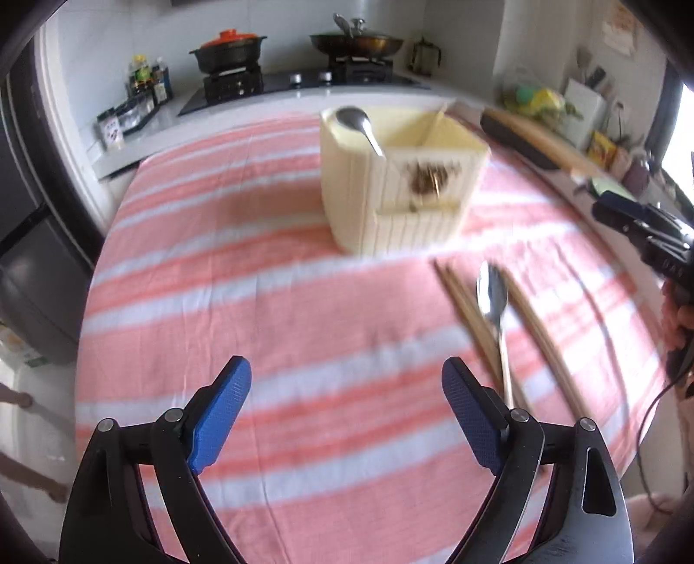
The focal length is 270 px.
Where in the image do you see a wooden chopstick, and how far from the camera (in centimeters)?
(434, 124), 27.9 centimeters

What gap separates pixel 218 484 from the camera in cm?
15.1

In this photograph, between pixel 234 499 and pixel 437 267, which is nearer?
pixel 234 499

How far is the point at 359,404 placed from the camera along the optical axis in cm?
20.0

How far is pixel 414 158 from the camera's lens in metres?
0.202

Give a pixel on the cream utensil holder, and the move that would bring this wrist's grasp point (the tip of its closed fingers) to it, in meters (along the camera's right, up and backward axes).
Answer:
(404, 187), offset (0.053, 0.125, -0.094)

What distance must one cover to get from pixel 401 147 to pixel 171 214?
0.334 meters

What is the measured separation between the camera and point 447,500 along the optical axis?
150 mm

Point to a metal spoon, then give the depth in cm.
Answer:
(360,126), 26.1 cm

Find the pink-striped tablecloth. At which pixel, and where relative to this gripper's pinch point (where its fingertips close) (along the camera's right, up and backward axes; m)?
[243,278], offset (-0.105, 0.044, -0.135)

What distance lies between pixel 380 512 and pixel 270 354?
0.531 feet

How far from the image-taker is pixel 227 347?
0.728ft

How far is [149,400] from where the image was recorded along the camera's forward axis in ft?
0.600

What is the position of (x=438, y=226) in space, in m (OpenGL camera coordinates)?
(0.104, 0.067, -0.280)

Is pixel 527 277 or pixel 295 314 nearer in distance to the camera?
pixel 295 314

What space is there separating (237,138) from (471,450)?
64.1cm

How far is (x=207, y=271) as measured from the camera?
269 millimetres

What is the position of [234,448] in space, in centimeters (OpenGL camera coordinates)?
(-8.7, -12.7, -17.1)

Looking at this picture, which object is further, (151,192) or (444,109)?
(444,109)

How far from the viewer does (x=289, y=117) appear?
0.536 meters

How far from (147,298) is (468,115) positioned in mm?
842
